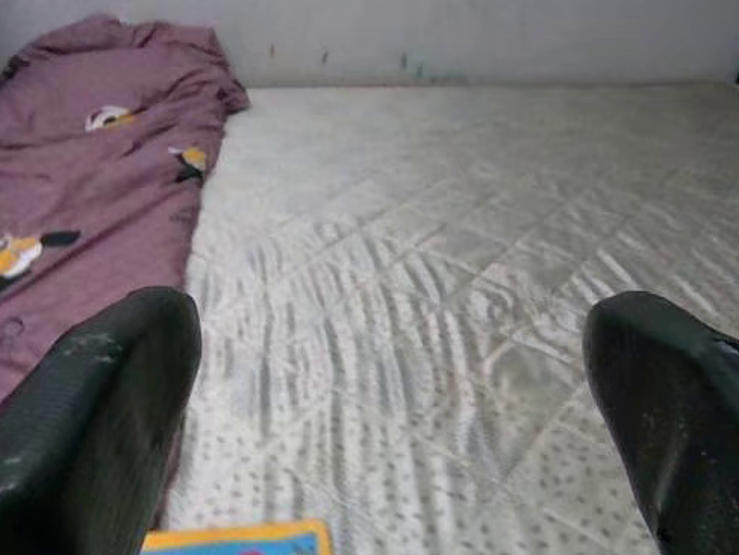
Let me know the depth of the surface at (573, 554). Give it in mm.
469 mm.
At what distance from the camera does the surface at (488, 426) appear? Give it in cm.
57.2 cm.
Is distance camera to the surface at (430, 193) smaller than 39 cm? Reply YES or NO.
NO.
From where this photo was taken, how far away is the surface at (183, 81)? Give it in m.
1.158 m.
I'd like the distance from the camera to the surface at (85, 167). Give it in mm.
901 mm.
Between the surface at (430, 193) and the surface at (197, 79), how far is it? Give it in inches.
20.7 in.
